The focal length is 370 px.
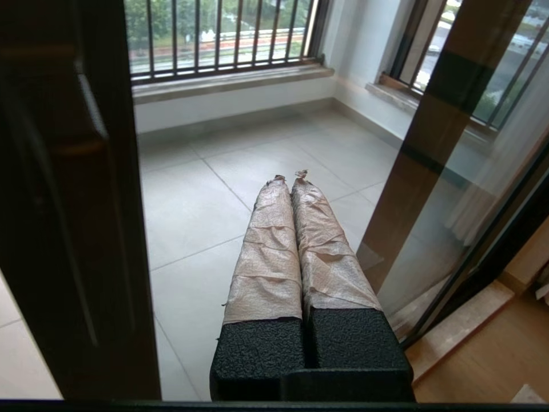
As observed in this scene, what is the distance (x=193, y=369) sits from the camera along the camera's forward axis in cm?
117.1

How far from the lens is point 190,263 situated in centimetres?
149.2

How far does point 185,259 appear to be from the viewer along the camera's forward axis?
1.502 m

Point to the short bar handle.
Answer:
[91,108]

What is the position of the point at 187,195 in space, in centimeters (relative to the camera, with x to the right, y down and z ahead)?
(-42.5, -5.0, 178.9)

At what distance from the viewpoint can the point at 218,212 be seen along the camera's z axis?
68.78 inches

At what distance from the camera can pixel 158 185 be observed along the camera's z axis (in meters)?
1.800

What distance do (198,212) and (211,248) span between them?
0.226 meters

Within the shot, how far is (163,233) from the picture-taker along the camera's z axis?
5.217 feet

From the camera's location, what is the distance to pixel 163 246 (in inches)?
60.46

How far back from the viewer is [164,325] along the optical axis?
1.258 meters

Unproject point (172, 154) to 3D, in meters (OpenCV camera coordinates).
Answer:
(-0.547, -0.274, 1.976)
